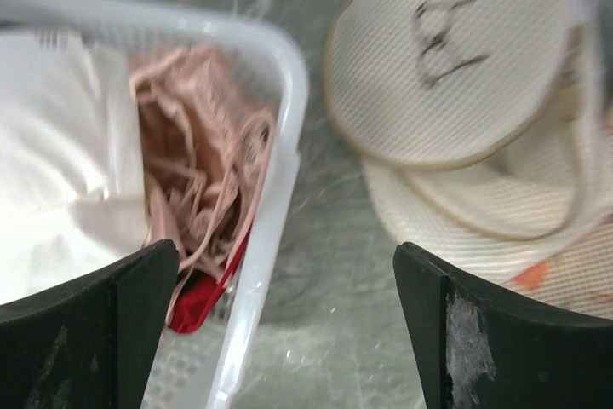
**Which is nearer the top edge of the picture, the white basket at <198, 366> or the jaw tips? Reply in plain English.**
The jaw tips are nearer the top of the picture than the white basket at <198, 366>.

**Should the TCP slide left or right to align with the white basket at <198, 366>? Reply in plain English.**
For alignment with the white basket at <198, 366>, the direction of travel is left.

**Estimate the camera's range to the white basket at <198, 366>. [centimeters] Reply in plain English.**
In camera coordinates, the white basket at <198, 366> has a depth of 31.2 cm.

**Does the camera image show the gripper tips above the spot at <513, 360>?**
Yes.

